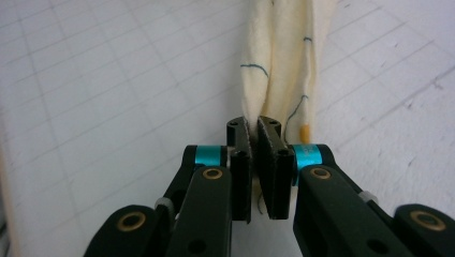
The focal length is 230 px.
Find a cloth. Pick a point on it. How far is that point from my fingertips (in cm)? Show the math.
Where the fingertips would meet: pixel (245, 141), depth ~ 11.2 cm
Cloth: pixel (290, 23), depth ~ 13.4 cm
Ahead = object depth - fingertip depth = 13.4 - 11.2 = 2.2 cm
Right of the fingertips ~ 2.8 cm
Down from the fingertips ~ -6.7 cm
Straight-line distance = sqrt(ahead**2 + right**2 + down**2) = sqrt(2.2**2 + 2.8**2 + (-6.7)**2) = 7.6 cm
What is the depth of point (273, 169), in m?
0.075
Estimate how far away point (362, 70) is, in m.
0.133
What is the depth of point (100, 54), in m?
0.149
